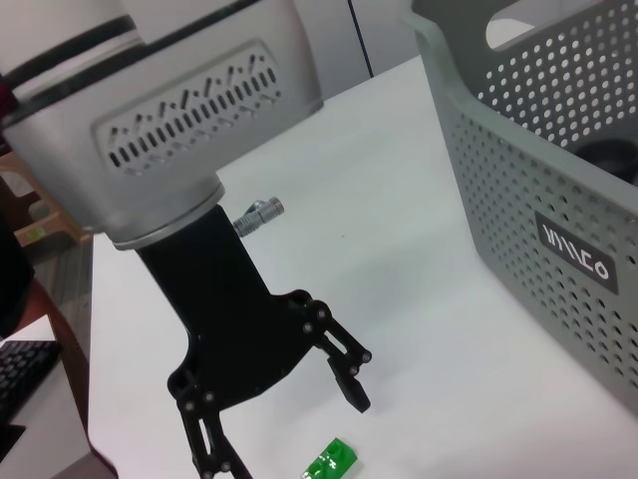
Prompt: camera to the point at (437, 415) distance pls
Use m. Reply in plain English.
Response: I'd estimate 0.372 m.

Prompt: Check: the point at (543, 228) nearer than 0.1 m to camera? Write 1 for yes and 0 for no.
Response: 0

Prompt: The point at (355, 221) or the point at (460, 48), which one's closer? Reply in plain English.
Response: It's the point at (460, 48).

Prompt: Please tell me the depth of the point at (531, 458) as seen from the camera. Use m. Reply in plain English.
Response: I'd estimate 0.331 m.

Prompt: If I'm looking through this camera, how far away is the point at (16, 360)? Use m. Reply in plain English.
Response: The camera is 0.871 m from the point at (16, 360).

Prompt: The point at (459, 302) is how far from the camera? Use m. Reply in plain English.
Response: The camera is 0.435 m from the point at (459, 302).

